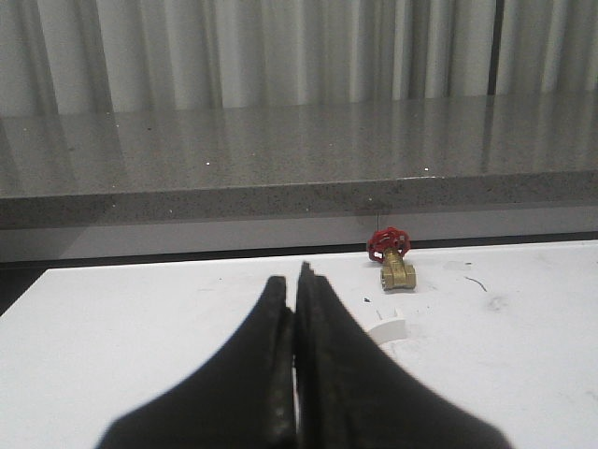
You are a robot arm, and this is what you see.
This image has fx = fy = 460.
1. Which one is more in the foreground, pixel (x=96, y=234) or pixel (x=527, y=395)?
pixel (x=527, y=395)
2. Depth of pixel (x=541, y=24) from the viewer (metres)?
1.116
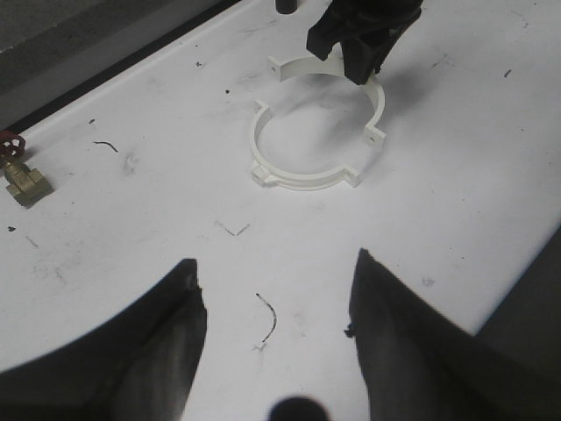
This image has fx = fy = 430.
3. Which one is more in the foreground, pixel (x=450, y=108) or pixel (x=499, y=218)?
pixel (x=499, y=218)
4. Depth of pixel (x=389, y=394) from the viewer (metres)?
0.090
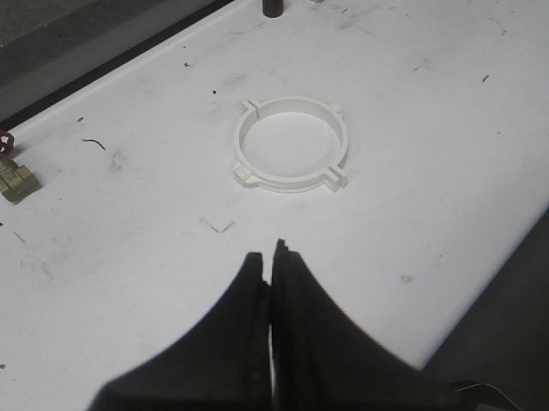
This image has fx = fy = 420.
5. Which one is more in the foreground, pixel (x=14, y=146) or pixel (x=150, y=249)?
pixel (x=150, y=249)
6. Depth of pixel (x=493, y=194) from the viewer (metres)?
0.425
